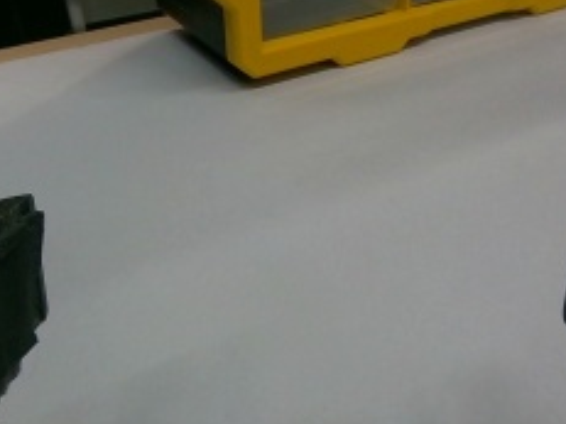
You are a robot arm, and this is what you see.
Estimate depth: the spot at pixel (x=535, y=45).
[a] 384 millimetres [b] 754 millimetres
a
Estimate depth: the spot at pixel (x=109, y=378).
[a] 57 millimetres [b] 169 millimetres [c] 33 millimetres [d] 98 millimetres
b
Estimate depth: the spot at pixel (x=233, y=79).
[a] 349 millimetres [b] 592 millimetres [c] 205 millimetres
a
Estimate depth: the spot at pixel (x=292, y=167).
[a] 1264 millimetres [b] 578 millimetres [c] 265 millimetres
c
Estimate depth: the spot at pixel (x=209, y=128).
[a] 298 millimetres [b] 148 millimetres [c] 599 millimetres [d] 1203 millimetres
a
